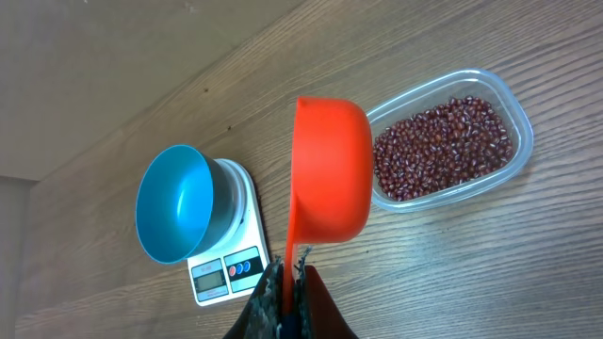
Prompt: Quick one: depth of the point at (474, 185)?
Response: around 274 millimetres

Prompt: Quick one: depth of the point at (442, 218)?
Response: around 344 millimetres

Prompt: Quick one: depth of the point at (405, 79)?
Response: around 399 millimetres

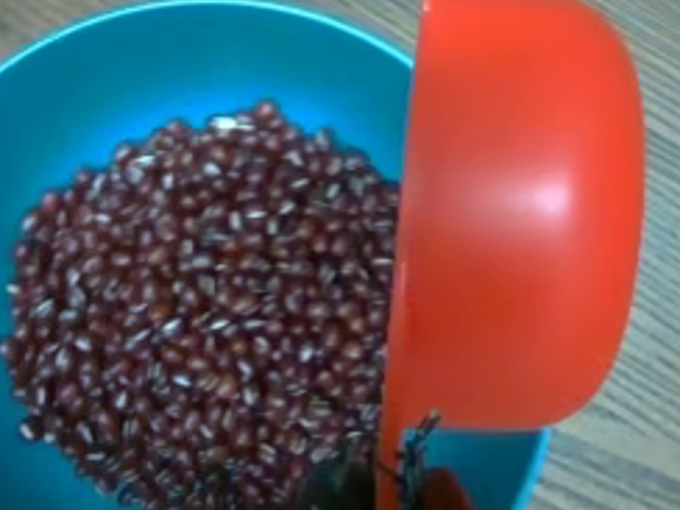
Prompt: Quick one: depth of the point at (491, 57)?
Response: around 103 millimetres

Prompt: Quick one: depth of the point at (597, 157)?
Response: around 100 millimetres

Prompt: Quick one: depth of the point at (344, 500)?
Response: around 84 millimetres

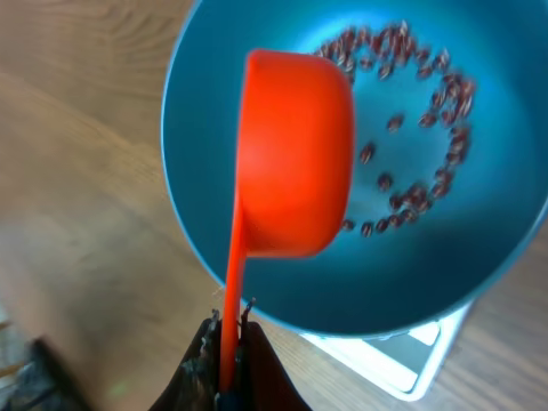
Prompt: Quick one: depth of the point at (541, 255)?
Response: around 199 millimetres

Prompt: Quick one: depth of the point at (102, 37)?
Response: around 379 millimetres

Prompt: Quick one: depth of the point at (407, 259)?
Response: around 180 millimetres

